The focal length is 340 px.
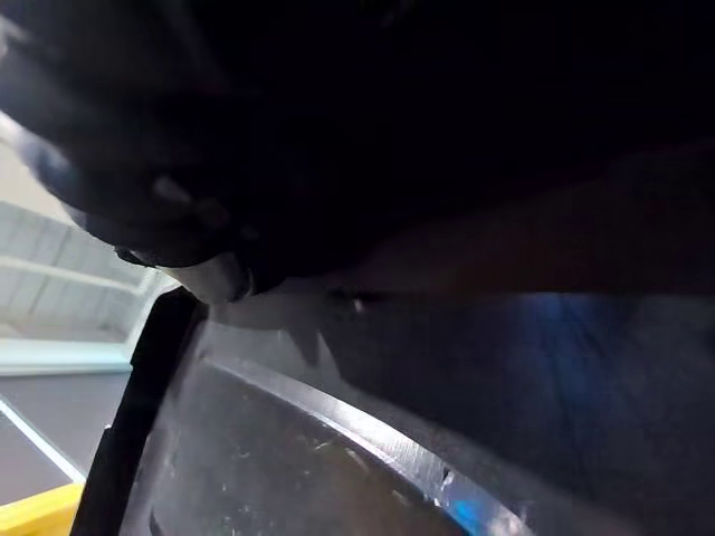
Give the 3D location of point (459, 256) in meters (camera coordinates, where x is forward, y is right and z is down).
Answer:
(0.064, 0.021, -0.004)

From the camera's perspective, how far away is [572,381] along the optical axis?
50mm

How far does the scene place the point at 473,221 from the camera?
64 millimetres

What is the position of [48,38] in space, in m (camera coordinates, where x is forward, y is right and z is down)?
(0.034, -0.030, -0.024)

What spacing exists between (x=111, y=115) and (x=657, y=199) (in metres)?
0.07

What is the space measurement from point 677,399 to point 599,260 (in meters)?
0.02

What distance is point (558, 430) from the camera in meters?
0.05

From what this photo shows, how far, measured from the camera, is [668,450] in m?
0.04

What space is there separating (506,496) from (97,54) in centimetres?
7.6

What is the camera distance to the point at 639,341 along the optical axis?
4.8cm

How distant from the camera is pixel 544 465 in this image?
0.162 feet

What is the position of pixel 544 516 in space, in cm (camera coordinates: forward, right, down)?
(4.8, 2.8, 3.4)

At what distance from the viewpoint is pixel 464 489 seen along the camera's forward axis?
2.12 inches

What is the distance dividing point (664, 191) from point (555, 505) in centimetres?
4.8

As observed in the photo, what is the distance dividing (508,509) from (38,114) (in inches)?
3.12

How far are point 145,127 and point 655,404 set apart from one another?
73mm

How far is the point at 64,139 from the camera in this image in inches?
1.54

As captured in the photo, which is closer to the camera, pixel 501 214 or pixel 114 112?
pixel 114 112

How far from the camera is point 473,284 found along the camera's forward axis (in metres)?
0.06

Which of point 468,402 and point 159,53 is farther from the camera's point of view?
point 468,402
